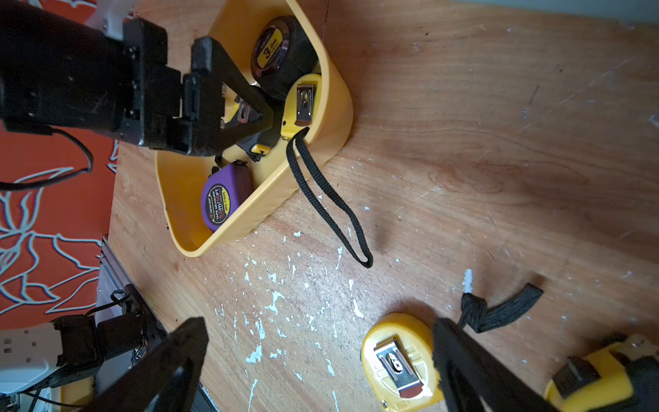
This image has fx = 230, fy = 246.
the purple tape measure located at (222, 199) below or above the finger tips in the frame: Above.
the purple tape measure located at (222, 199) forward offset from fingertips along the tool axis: 17 cm.
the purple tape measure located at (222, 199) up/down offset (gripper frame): Down 3 cm.
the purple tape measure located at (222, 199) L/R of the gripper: Left.
